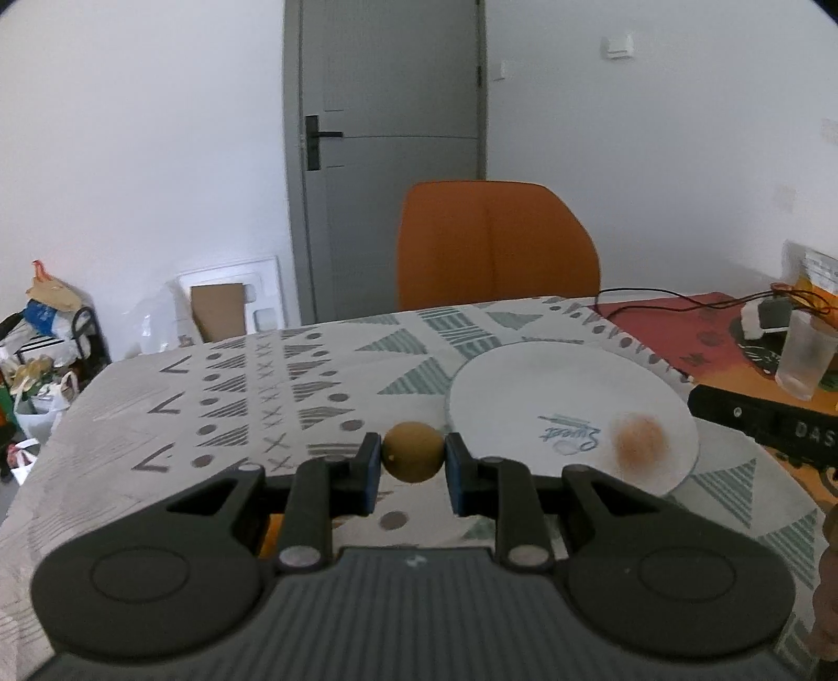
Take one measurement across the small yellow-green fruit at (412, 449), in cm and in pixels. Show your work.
True size ≈ 2.3 cm
Edge pixels: (412, 421), (412, 482)
Size in pixels = 482 - 421 = 61 px
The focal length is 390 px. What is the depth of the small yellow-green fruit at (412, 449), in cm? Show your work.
Distance = focal length × true size / size in pixels = 390 × 2.3 / 61 = 14.7 cm
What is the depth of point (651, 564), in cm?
5.0
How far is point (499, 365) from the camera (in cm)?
34.8
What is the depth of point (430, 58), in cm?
135.4
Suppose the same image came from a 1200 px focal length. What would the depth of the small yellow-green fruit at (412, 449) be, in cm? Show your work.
Distance = focal length × true size / size in pixels = 1200 × 2.3 / 61 = 45.2 cm
